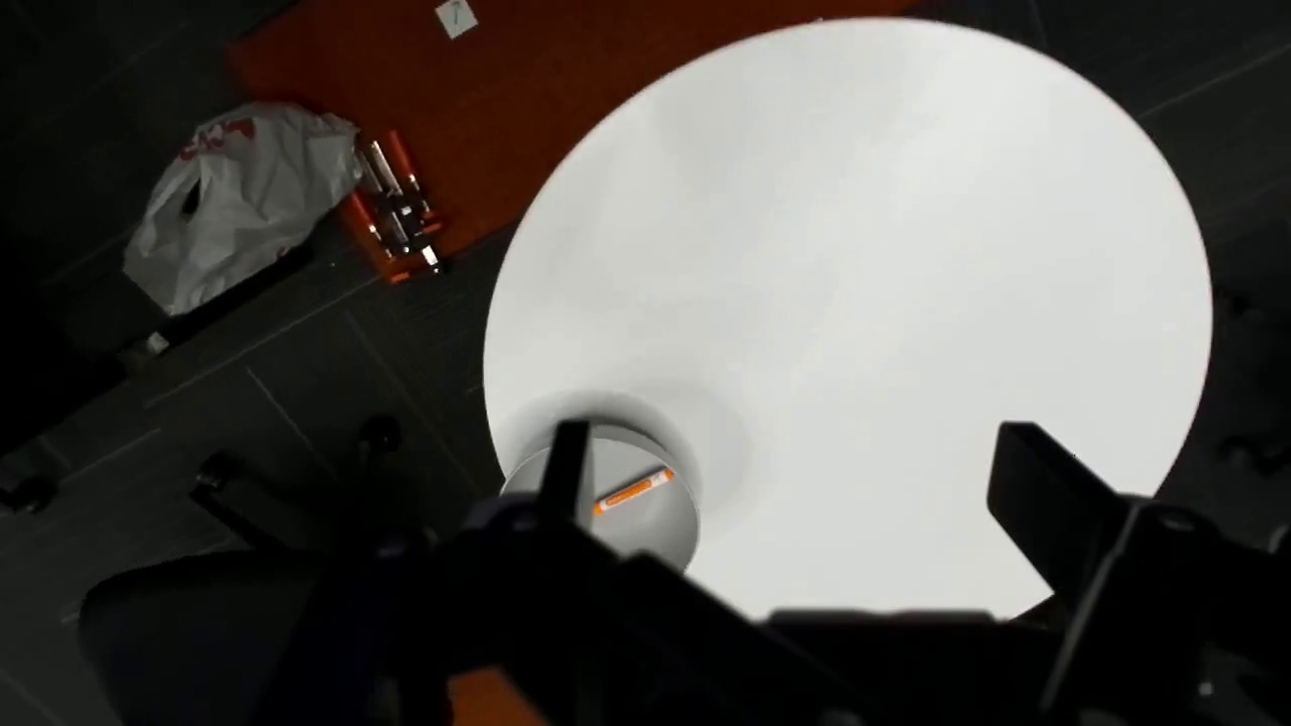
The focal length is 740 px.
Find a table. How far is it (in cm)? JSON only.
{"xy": [857, 232], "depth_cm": 57.6}
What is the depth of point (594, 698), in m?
0.099
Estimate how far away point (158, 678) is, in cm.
139.4
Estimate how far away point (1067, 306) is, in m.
0.604
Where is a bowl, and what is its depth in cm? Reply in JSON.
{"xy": [656, 534], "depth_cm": 65.8}
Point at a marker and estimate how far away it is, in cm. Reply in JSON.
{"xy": [634, 490], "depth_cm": 63.8}
